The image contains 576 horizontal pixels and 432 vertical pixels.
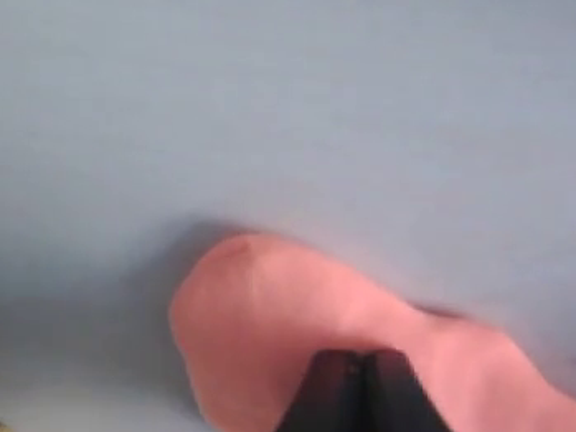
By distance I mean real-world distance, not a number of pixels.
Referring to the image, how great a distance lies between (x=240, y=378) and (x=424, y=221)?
0.04 m

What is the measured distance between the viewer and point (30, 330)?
0.460ft

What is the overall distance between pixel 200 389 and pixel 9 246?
0.126 ft

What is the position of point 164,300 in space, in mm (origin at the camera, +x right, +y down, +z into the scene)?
(-20, 14, 135)

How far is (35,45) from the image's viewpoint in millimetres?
121

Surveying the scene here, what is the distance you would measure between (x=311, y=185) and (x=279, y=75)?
17 millimetres

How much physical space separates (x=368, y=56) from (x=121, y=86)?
0.04 metres

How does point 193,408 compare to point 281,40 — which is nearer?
point 281,40

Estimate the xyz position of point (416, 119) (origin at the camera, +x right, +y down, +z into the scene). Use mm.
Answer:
(19, -14, 117)

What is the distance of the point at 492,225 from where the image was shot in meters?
0.12

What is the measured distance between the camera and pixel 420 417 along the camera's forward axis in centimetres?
9.4

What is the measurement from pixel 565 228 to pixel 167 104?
0.205ft

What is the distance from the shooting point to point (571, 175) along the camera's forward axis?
0.12 m

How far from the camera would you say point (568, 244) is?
0.397 feet

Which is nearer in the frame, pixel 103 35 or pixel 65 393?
pixel 103 35

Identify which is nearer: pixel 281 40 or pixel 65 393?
pixel 281 40

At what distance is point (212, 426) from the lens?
0.13m

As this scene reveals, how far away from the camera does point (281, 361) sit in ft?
0.40

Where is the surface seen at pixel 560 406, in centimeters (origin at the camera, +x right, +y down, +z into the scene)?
(4.3, 3.0, 12.7)

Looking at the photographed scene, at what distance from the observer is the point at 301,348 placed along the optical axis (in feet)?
0.40

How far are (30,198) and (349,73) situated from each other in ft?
0.18
